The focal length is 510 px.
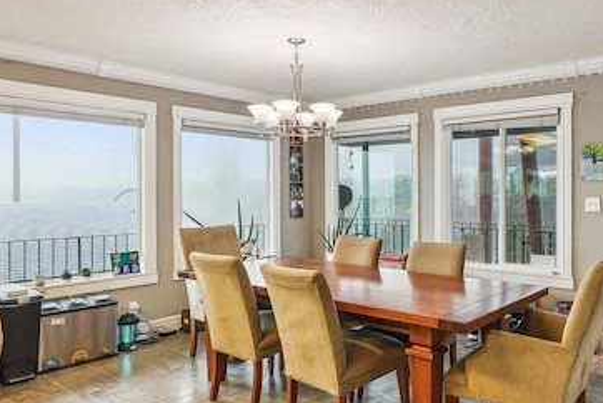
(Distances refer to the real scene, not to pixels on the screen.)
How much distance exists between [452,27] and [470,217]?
88.4 inches

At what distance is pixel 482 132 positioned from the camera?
4.84 m

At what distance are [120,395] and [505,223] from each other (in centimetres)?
354

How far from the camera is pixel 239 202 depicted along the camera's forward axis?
578 centimetres

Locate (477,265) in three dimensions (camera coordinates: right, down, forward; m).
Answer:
(1.77, 0.64, 4.86)

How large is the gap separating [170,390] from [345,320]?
4.24 ft

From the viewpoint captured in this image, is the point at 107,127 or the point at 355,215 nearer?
the point at 107,127

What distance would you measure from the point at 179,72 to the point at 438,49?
94.0 inches

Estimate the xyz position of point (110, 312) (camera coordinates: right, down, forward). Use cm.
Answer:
(-150, 89, 432)

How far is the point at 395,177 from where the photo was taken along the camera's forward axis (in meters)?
5.67

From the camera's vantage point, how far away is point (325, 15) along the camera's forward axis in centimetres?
320

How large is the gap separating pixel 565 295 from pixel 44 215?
4528 mm

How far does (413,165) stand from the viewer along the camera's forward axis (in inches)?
208

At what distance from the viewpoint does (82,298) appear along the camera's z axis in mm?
4410

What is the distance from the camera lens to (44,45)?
13.5 ft

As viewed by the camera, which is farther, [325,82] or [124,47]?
[325,82]

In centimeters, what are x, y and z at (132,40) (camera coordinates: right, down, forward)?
(-120, -117, 391)

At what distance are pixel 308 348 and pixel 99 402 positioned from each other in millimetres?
1617

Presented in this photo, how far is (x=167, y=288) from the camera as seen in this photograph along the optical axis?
199 inches

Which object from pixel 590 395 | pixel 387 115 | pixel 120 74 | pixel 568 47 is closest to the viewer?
pixel 590 395

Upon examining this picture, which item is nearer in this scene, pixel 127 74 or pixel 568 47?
pixel 568 47

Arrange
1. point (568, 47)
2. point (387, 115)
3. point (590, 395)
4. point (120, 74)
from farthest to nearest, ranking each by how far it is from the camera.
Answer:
point (387, 115) > point (120, 74) > point (568, 47) > point (590, 395)

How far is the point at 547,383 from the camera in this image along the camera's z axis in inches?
81.2
